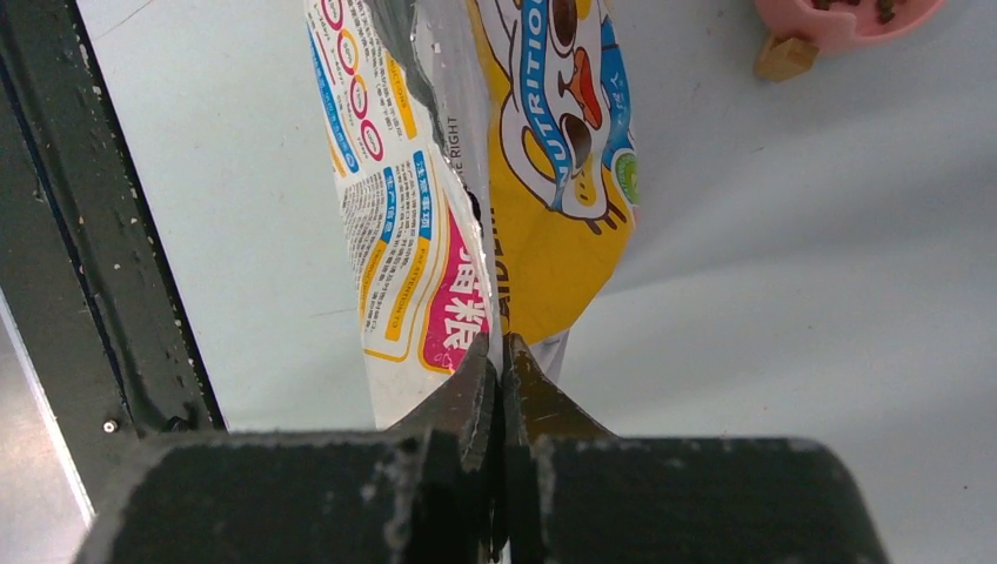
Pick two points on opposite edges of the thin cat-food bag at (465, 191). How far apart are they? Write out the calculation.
Real span ≈ 14.4 cm
Opposite edges: (343, 213), (636, 162)
Apparent span = √((636 - 343)² + (213 - 162)²) = 297 px
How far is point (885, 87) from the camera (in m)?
0.390
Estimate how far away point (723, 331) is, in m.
0.416
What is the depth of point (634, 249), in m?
0.402
